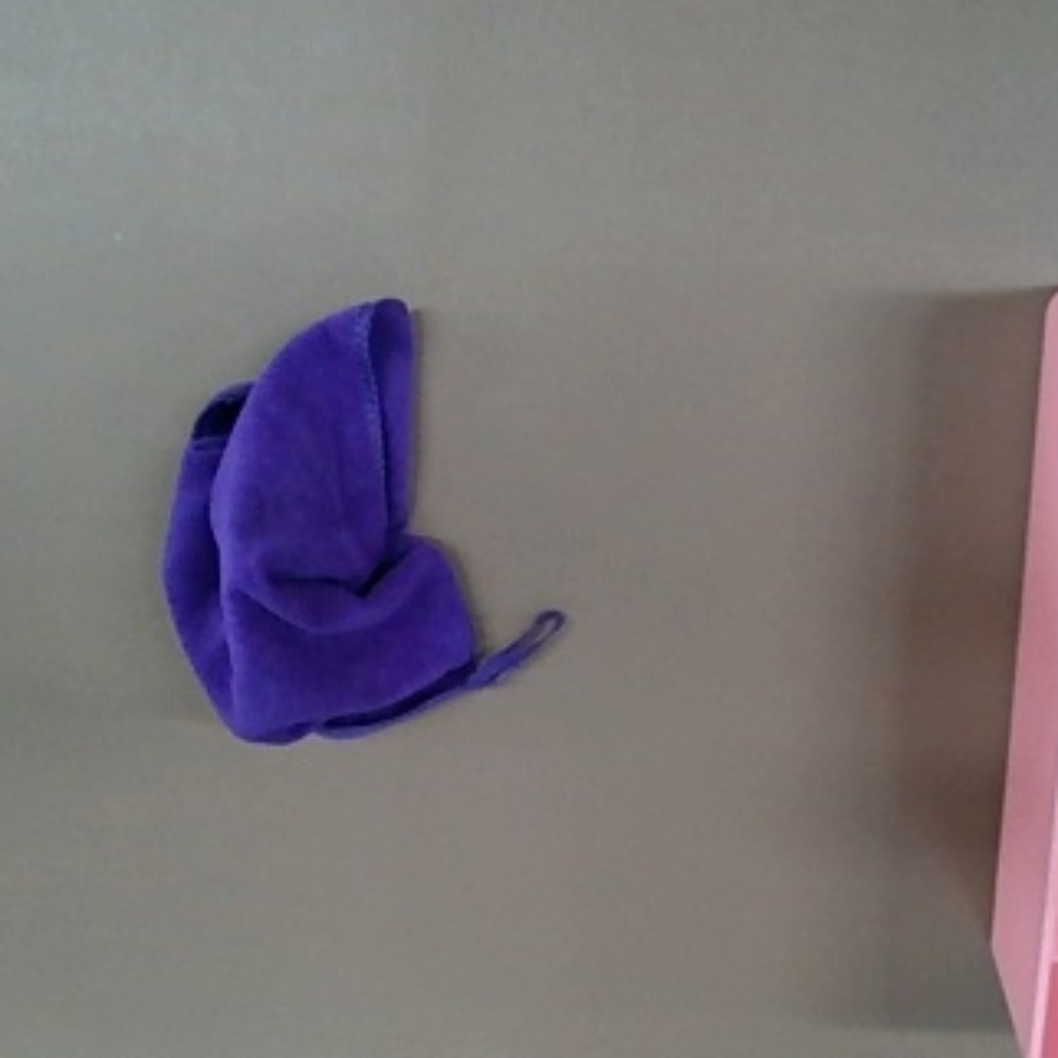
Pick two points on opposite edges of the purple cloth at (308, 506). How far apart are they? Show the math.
Actual size: about 14.7 cm
Opposite edges: (248, 385), (412, 711)
Size in the image = sqrt((412 - 248)^2 + (711 - 385)^2) = 365 px
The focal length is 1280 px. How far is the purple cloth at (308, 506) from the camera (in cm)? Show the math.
Depth = focal length * actual size / size in the image = 1280 * 14.7 / 365 = 51.6 cm
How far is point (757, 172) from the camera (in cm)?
49.4
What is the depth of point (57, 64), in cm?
49.5
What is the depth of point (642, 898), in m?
0.58
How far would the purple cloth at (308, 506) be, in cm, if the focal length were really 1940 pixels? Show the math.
Depth = focal length * actual size / size in the image = 1940 * 14.7 / 365 = 78.1 cm
